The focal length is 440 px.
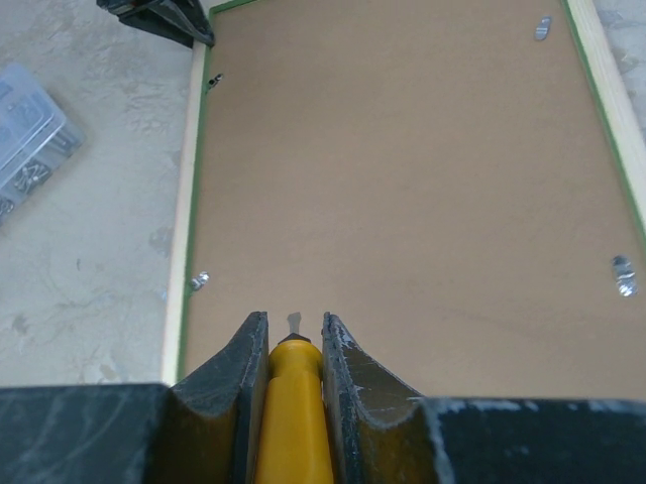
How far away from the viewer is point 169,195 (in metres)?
0.396

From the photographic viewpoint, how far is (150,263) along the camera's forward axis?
0.374 meters

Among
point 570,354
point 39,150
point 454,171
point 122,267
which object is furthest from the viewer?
point 39,150

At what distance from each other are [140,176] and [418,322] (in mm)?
292

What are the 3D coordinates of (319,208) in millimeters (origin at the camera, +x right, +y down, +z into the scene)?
(-3, -26, 339)

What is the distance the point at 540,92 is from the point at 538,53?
0.035 m

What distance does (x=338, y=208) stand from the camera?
1.099ft

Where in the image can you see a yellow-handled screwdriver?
(298,404)

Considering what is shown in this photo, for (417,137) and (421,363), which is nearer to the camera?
(421,363)

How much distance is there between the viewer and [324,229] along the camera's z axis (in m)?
0.333

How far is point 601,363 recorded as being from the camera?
0.256m

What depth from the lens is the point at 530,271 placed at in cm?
28.6

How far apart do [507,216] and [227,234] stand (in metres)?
0.212

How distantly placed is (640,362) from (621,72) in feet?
0.662

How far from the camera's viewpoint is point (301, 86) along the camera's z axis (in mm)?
388

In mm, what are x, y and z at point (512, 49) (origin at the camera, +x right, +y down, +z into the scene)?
(146, -149, 345)

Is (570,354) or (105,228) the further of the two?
(105,228)

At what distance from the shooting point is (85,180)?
435 mm

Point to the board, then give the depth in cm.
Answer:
(403, 183), 32.7 cm
